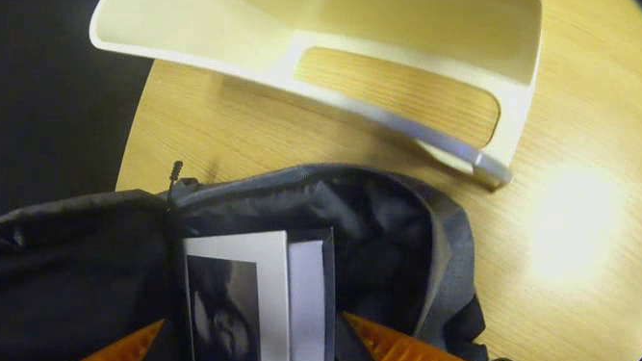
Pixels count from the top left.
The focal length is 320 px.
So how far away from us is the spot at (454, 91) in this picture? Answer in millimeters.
Approximately 203 millimeters

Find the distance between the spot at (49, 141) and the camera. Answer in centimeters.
Approximately 38 centimeters

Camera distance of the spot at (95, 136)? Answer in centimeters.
Approximately 45 centimeters

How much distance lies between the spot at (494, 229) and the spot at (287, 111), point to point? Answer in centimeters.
Approximately 21 centimeters

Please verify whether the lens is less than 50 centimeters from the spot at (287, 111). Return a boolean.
True

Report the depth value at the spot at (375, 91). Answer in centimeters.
Approximately 24 centimeters

